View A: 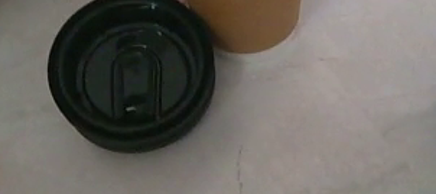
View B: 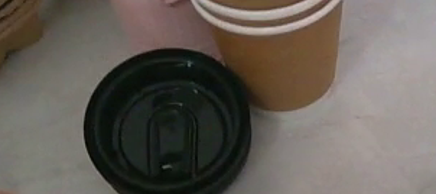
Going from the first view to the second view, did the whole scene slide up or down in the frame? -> down
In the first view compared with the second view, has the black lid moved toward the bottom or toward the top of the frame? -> toward the top
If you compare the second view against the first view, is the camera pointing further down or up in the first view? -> down
